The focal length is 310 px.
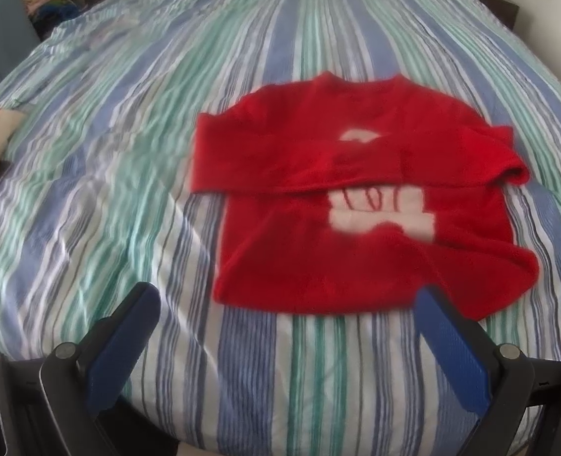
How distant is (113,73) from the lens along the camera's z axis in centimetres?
53.3

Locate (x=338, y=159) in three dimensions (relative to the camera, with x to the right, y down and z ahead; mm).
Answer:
(69, -81, 352)

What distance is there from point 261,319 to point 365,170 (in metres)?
0.20

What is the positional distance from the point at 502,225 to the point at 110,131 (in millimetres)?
575

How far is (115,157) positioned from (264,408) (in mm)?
372

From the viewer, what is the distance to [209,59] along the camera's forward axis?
0.52 meters

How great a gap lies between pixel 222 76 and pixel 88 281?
1.297ft

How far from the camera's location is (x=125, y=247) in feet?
1.02

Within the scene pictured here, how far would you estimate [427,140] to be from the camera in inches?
14.38

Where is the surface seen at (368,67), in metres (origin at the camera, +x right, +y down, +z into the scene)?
(0.159, -0.284, 0.476)

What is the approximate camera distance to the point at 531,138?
378 millimetres

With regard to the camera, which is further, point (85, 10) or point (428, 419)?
point (85, 10)

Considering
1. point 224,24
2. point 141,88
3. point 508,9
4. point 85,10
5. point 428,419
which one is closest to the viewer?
point 428,419

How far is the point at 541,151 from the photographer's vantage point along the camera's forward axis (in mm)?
363

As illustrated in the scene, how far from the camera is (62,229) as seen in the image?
32.2 cm

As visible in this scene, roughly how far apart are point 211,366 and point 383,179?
0.27 m

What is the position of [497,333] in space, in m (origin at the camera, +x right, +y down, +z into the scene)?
(0.221, 0.116, 0.243)

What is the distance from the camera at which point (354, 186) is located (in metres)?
0.34

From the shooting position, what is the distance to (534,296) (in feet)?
0.84

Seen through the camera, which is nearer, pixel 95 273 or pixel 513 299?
pixel 513 299

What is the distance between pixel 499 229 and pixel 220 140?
360 millimetres

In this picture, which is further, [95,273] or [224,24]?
[224,24]

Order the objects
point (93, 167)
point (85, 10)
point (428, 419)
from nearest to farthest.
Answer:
point (428, 419)
point (93, 167)
point (85, 10)
